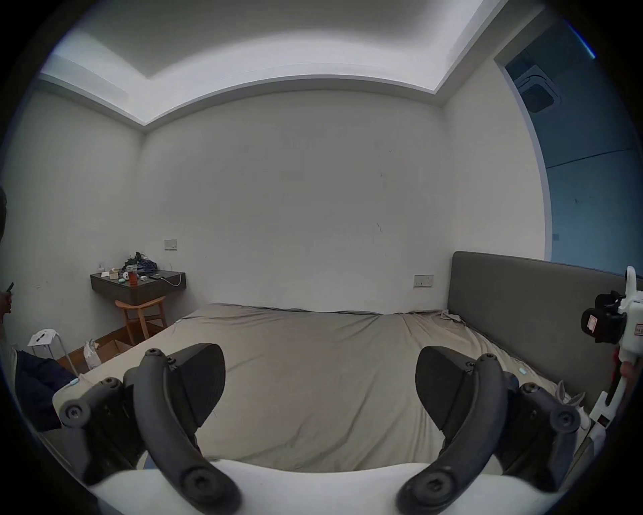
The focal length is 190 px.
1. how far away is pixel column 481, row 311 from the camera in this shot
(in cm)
90.3
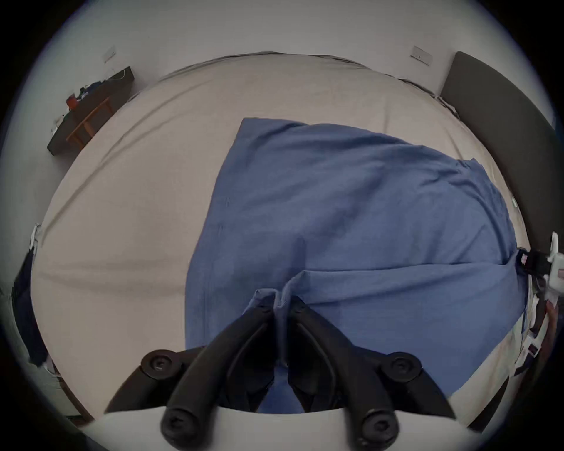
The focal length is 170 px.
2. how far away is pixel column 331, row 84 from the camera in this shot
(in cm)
32.2
